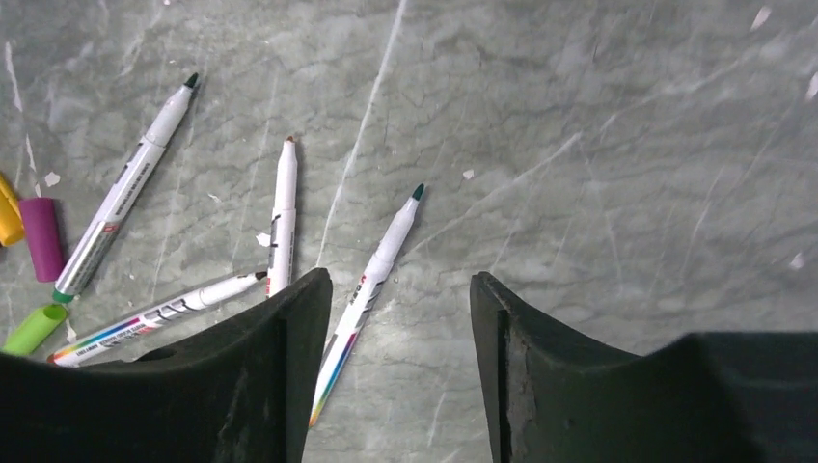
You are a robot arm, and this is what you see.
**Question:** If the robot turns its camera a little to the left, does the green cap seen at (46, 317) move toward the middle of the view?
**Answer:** Yes.

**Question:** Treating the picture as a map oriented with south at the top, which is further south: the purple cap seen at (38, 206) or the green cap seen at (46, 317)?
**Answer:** The purple cap.

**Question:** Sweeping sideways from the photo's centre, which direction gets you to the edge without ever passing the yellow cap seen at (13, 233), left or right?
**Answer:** Right.

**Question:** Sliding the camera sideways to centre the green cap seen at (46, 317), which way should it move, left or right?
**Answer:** Left.

